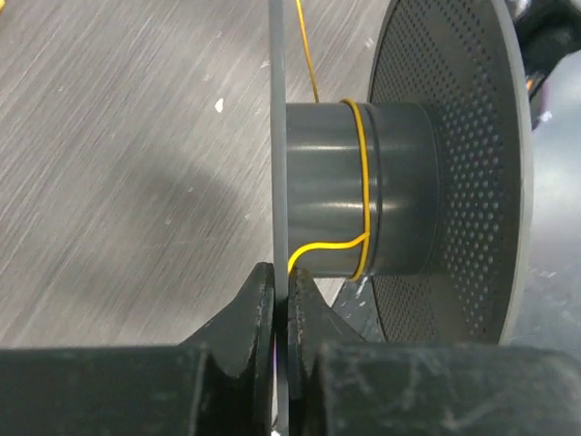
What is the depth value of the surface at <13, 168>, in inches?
13.5 in from the camera.
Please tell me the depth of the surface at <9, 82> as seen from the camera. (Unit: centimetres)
Roughly 34.8 cm from the viewpoint.
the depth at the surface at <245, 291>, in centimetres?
Roughly 11.3 cm.
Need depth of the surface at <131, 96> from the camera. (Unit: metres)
It's roughly 0.383 m from the lens.
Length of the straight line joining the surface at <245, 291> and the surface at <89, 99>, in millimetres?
322 mm or so.
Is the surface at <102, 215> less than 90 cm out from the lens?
yep
